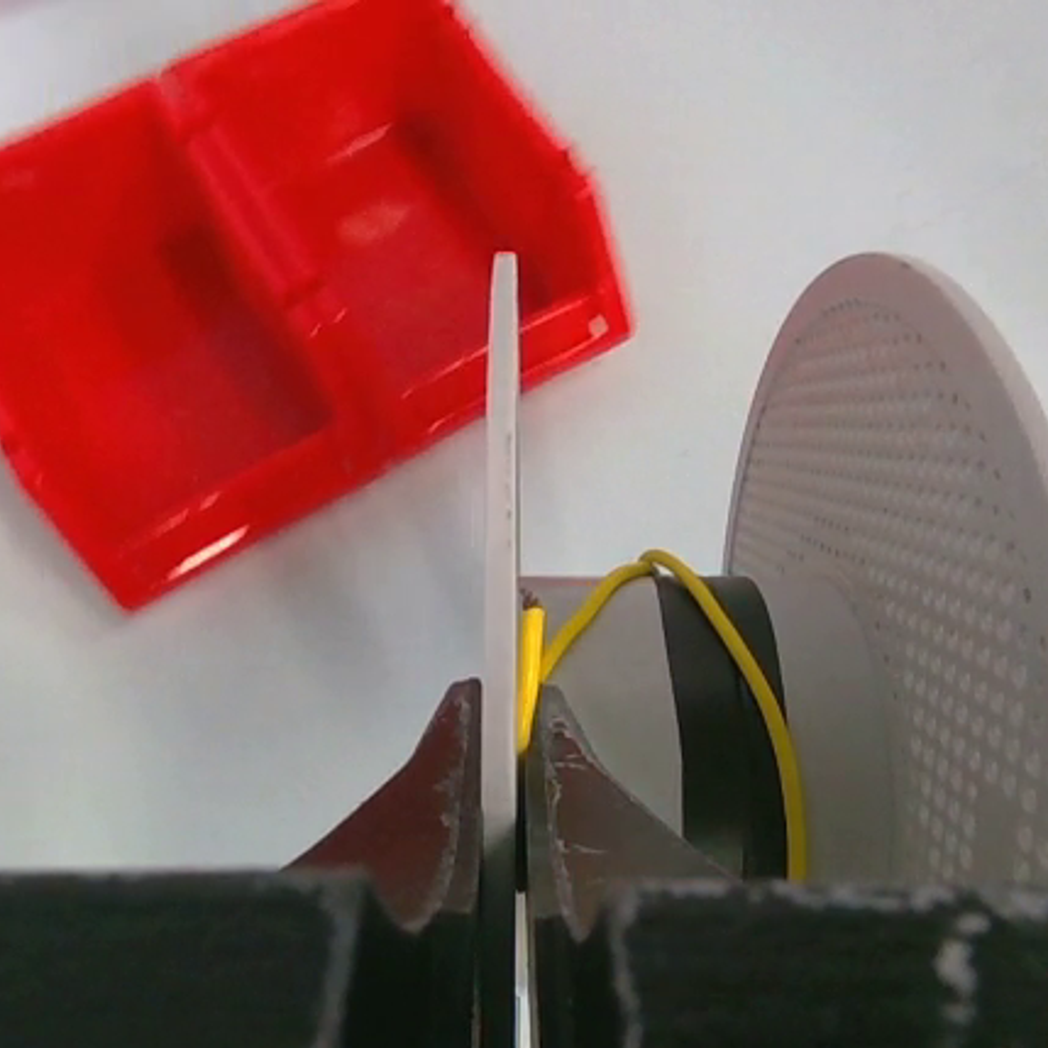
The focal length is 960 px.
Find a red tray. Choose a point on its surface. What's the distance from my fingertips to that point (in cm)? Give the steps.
Where the fingertips would meet: pixel (509, 707), depth ≈ 14.9 cm
Red tray: pixel (206, 291), depth ≈ 44.2 cm
Ahead = object depth - fingertip depth = 44.2 - 14.9 = 29.3 cm
Right of the fingertips ≈ -14.5 cm
Down from the fingertips ≈ -15.8 cm
Straight-line distance = √(ahead² + right² + down²) = √(29.3² + (-14.5)² + (-15.8)²) = 36.3 cm
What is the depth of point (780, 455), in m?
0.202
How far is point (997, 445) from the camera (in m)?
0.122
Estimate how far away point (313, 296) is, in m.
0.357
